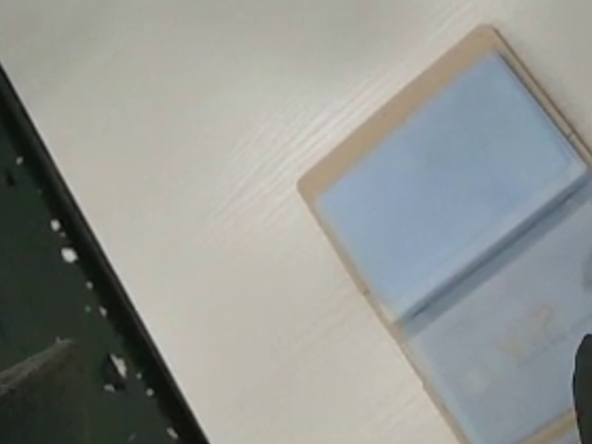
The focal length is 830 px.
The distance between the camera and point (x=206, y=364) comes out to 37.9 centimeters.
The distance between the camera and point (x=396, y=278) comes out to 33.0 centimeters.
The distance between the camera and point (x=428, y=144) comes out to 32.9 centimeters.
The distance between the camera and point (x=398, y=423) comes out to 32.9 centimeters.
